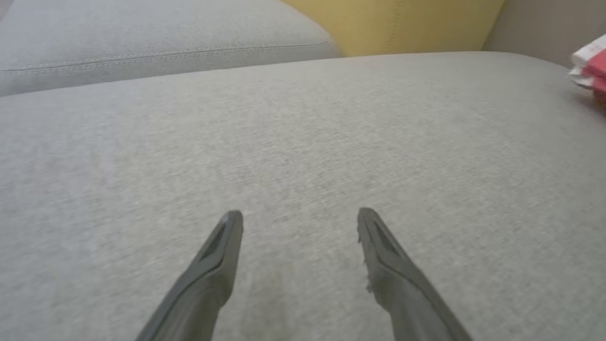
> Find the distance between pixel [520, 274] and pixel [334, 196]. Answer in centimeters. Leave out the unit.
9.0
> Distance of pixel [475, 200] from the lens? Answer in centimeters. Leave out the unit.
15.9
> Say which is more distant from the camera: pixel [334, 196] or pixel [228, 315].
pixel [334, 196]
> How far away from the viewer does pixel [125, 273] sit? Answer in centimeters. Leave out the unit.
10.4
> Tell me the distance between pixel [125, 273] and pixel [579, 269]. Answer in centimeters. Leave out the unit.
20.1
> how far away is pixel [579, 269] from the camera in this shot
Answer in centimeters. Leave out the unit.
13.3
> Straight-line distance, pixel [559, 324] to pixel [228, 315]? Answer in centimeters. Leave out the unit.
13.1
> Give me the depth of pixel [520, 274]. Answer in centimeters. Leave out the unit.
12.6
